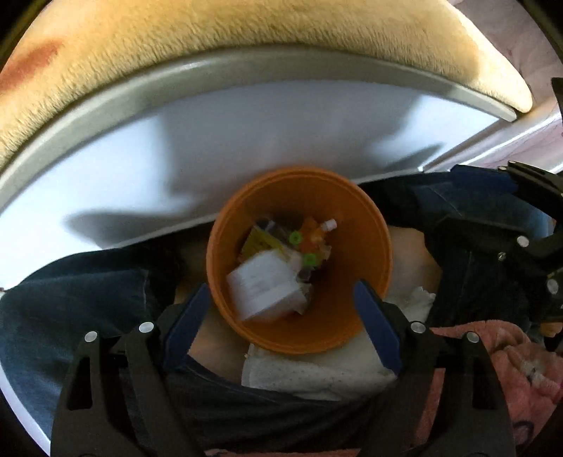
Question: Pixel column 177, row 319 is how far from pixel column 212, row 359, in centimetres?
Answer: 43.5

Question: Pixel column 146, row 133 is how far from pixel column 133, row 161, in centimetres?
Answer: 4.1

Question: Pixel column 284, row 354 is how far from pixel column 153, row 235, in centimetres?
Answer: 32.9

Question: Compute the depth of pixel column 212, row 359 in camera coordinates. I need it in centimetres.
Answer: 40.6

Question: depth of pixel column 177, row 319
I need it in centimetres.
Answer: 7.7

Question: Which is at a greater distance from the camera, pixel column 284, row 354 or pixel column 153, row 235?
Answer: pixel column 153, row 235

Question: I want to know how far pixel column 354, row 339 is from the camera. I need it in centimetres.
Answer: 25.5

